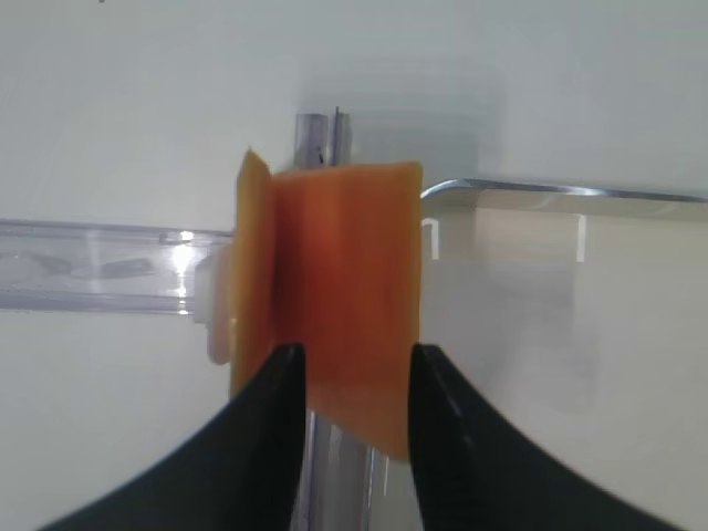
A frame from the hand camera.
In terms of distance from the camera, does pixel (502, 110) exceed the cheese seen at (352, 288)?
=> Yes.
Pixel (398, 422) closer than pixel (206, 214)?
=> Yes.
Pixel (397, 270) — depth? Tell me briefly.
=> The camera is separated from pixel (397, 270) by 14.7cm.
Can you tell me which is farther away, pixel (246, 206) or pixel (687, 445)? Tell me briefly.
=> Comparing pixel (246, 206) with pixel (687, 445), the object at greater depth is pixel (687, 445).
How far would I have to move to get from the cheese seen at (352, 288) to pixel (502, 110) in a straight line? Tell me briefly.
=> The estimated distance from pixel (502, 110) to the cheese seen at (352, 288) is 11.6cm.
how far away is pixel (40, 105) from the camera in this shot
Tell me briefly.
=> The estimated depth of pixel (40, 105) from the camera is 21.3cm.
How far off is pixel (397, 270) from pixel (40, 105)? Tell me briefly.
=> The estimated distance from pixel (397, 270) to pixel (40, 105) is 16.1cm.
